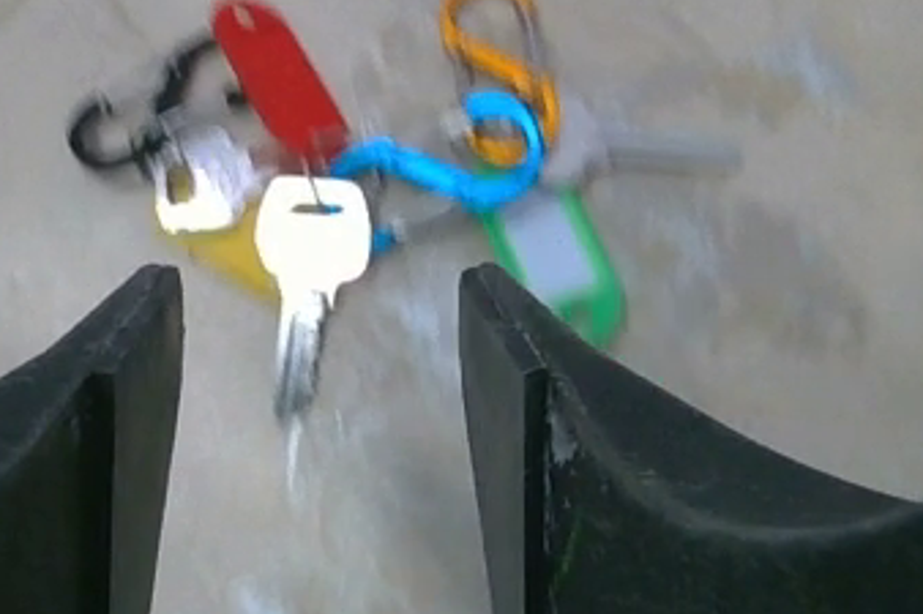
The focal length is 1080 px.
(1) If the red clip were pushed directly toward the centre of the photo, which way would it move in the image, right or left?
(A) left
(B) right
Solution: B
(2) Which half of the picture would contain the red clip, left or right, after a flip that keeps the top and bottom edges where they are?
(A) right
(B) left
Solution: A
